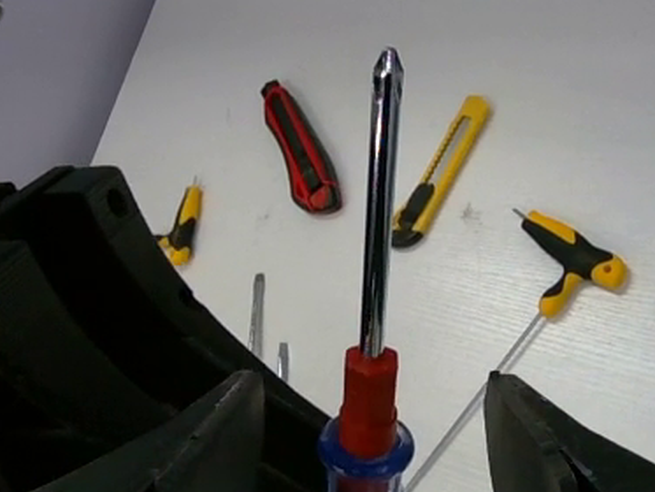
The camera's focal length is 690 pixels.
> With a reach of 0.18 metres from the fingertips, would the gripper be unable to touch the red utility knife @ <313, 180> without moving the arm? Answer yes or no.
yes
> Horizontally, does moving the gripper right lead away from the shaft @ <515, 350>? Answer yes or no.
no
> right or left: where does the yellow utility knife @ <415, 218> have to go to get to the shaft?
right
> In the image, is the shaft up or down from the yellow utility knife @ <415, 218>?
down
